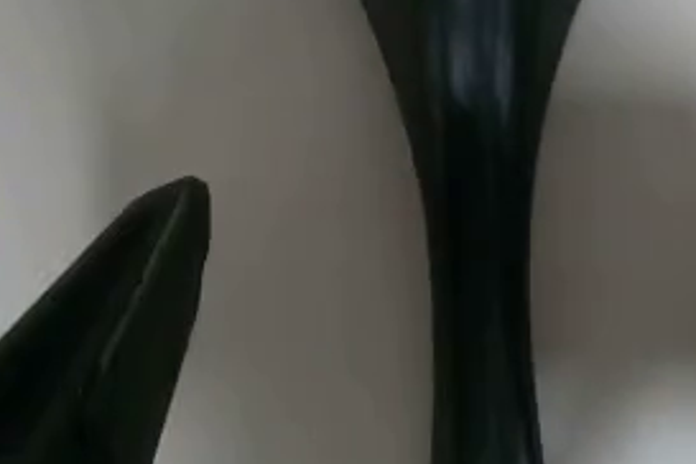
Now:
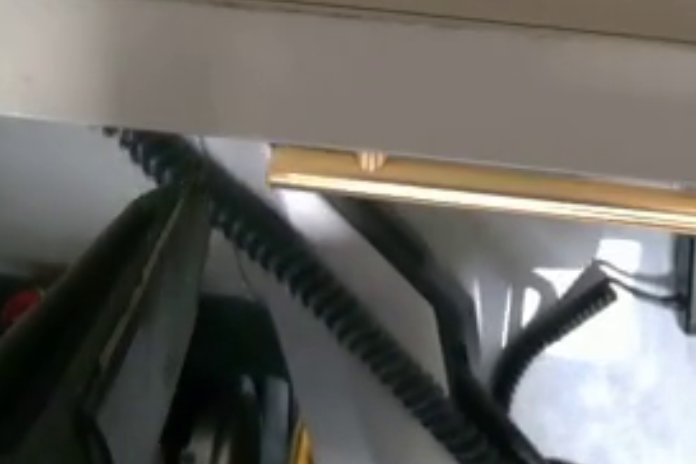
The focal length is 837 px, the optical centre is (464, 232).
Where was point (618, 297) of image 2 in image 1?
out of view
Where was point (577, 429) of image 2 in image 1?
out of view
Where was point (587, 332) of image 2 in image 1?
out of view
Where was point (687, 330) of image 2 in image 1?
out of view
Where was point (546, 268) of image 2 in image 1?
out of view
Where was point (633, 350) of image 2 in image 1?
out of view
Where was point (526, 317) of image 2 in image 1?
out of view
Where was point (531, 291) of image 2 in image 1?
out of view
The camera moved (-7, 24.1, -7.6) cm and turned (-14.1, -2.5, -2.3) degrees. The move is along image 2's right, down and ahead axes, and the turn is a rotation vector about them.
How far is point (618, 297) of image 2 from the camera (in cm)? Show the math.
Match in image 1: out of view, so can't triangulate
Depth ≈ 74.1 cm
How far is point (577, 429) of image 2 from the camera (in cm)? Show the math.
Match in image 1: out of view, so can't triangulate
Depth ≈ 79.1 cm
